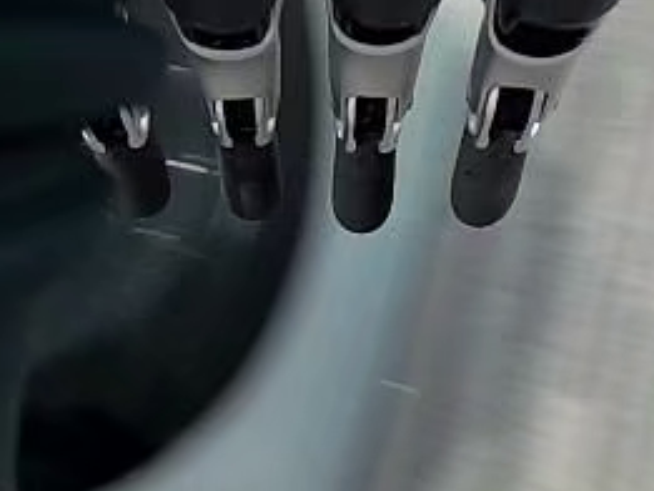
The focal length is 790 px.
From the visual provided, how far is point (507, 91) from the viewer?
14.8 centimetres

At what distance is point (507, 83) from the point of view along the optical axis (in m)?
0.146

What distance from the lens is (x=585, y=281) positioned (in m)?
0.682

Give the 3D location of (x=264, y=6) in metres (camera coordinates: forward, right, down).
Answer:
(0.115, -0.009, -0.032)

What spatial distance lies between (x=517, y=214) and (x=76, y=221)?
2.263 ft

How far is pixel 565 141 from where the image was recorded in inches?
28.83

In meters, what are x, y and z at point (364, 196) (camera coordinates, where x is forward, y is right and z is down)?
(0.177, 0.008, -0.010)

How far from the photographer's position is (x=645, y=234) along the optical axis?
0.673 meters

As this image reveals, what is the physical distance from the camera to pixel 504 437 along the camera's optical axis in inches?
26.19

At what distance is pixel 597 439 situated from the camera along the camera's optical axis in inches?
24.88

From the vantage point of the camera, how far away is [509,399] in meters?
0.674

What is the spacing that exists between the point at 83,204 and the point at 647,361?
0.640m

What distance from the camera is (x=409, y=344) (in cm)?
69.9

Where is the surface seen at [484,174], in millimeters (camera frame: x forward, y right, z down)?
(174, 33, -14)

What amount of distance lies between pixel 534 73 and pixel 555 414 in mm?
561

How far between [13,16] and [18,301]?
0.85 inches
